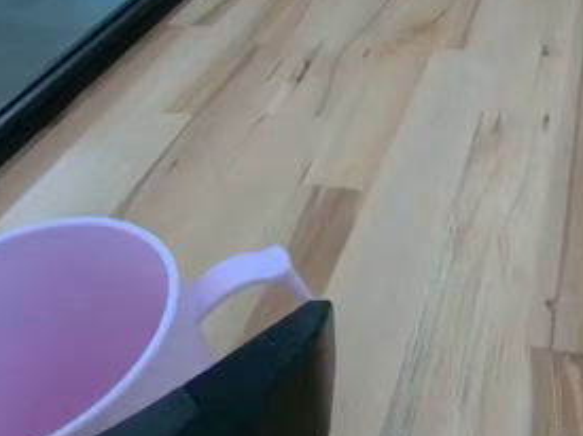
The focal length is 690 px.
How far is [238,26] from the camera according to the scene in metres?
0.527

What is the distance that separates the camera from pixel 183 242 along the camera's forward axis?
351mm

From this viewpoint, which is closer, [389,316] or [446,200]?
[389,316]

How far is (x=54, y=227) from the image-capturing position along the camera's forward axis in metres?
0.221

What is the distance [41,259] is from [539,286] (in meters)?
0.190

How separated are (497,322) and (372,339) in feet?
0.169

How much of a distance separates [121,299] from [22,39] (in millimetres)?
2706

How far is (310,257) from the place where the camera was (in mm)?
324

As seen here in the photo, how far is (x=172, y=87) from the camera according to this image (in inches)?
18.57

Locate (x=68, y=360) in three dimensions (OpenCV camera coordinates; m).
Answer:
(-0.072, 0.047, 0.241)

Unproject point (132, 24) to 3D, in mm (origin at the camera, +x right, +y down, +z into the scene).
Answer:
(-116, -146, 537)

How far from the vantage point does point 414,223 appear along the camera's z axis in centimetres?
32.6

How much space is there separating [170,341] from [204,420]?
116mm

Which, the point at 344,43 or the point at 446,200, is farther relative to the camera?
the point at 344,43

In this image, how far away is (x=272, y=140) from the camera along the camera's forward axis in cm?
40.4

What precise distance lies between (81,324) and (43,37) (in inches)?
104.01

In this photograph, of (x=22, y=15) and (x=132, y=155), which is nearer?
(x=132, y=155)

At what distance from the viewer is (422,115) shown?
1.290 ft

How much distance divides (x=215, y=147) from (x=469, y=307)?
0.191 metres

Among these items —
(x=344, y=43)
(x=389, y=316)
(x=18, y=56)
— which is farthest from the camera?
(x=18, y=56)

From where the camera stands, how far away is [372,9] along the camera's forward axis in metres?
0.510

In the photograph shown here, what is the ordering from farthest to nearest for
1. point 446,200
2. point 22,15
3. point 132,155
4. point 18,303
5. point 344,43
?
point 22,15, point 344,43, point 132,155, point 446,200, point 18,303

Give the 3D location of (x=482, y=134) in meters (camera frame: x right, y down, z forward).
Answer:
(0.105, -0.046, 0.368)
